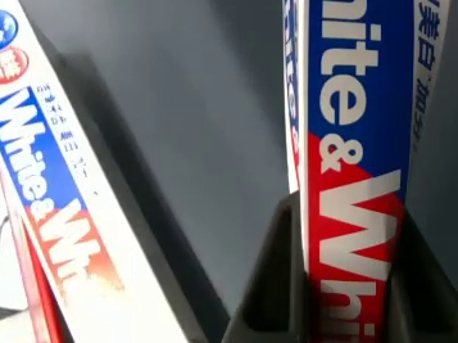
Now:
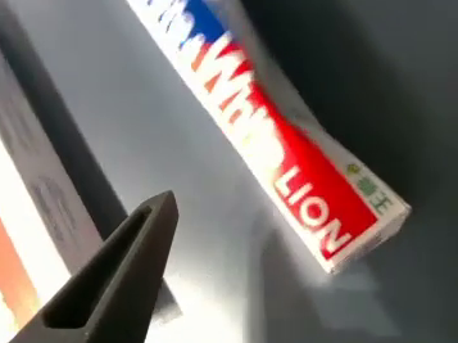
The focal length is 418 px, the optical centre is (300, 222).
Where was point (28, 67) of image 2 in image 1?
[112, 146]
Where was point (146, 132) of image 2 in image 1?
[208, 223]
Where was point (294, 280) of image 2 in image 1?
out of view
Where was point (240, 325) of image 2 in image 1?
out of view
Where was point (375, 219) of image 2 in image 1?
out of view
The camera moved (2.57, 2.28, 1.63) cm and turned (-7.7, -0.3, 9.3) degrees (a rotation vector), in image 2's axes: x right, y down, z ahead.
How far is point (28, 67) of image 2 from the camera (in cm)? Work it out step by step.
Same point in image 1: (112, 146)
Lens distortion: small
Corrected for the turn = (112, 146) rotated by (7.7, 0.3, -9.3) degrees = (94, 119)
Disparity in x = 94 − 28 = 66 px
Pixels from centre = 94 − 300 = -206 px
Depth = (focal length × move right − pixels from centre × move ahead) / disparity = (418 × 2.57 − (-206) × 1.63) / 66 = (1074.26 − (-335.78)) / 66 = 1410.04 / 66 = 21.4 cm
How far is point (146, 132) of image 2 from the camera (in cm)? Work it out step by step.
Same point in image 1: (208, 223)
Lens distortion: small
Corrected for the turn = (208, 223) rotated by (7.7, 0.3, -9.3) degrees = (207, 182)
Disparity in x = 207 − 146 = 61 px
Pixels from centre = 207 − 300 = -93 px
Depth = (focal length × move right − pixels from centre × move ahead) / disparity = (418 × 2.57 − (-93) × 1.63) / 61 = (1074.26 − (-151.59)) / 61 = 1225.85 / 61 = 20.1 cm
